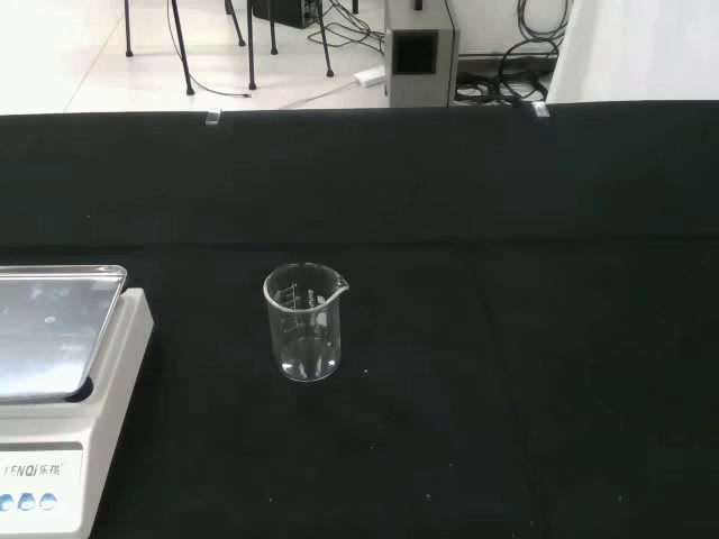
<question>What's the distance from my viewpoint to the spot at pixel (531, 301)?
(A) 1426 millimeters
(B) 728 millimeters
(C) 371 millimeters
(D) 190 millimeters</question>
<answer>B</answer>
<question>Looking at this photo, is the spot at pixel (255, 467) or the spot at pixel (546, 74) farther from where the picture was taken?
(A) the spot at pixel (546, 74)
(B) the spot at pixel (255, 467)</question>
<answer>A</answer>
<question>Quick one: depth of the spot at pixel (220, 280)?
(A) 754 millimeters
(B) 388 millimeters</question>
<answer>A</answer>
